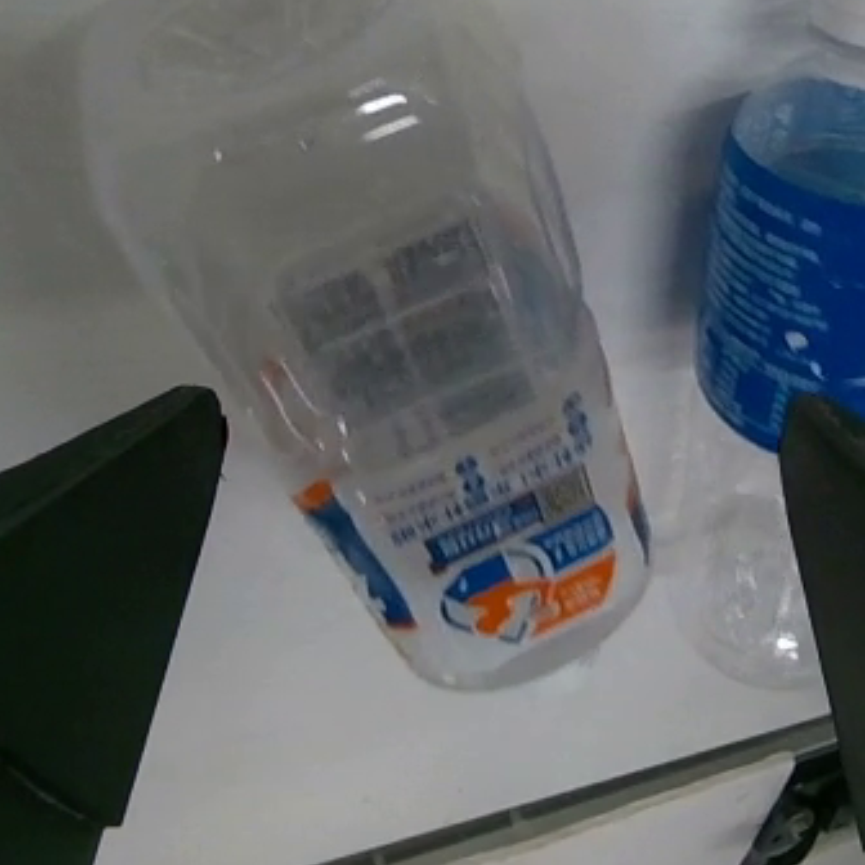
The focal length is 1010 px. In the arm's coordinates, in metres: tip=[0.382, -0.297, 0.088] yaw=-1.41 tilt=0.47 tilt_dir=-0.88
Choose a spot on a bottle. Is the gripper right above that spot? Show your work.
Bottle: pixel (495, 487)
Where the gripper would land: (451, 336)
Offset right in the image ~ 0.004 m
Offset up in the image ~ -0.033 m
Image right, in the arm's axes = (cos(yaw), sin(yaw)) = (cos(-1.41), sin(-1.41)) = (0.160, -0.987)
Image up, in the arm's axes = (-sin(yaw), cos(yaw)) = (0.987, 0.160)
Move = offset right * image right + offset up * image up = 0.004 * (0.160, -0.987) + (-0.033) * (0.987, 0.160) = (-0.032, -0.009) m
Target = tip + move = (0.382, -0.297) + (-0.032, -0.009) = (0.350, -0.306) m
Distance to move = sqrt((-0.032)**2 + (-0.009)**2) = 0.033 m
Lined up (within 0.02 m)? 0.033 >= 0.02, so no
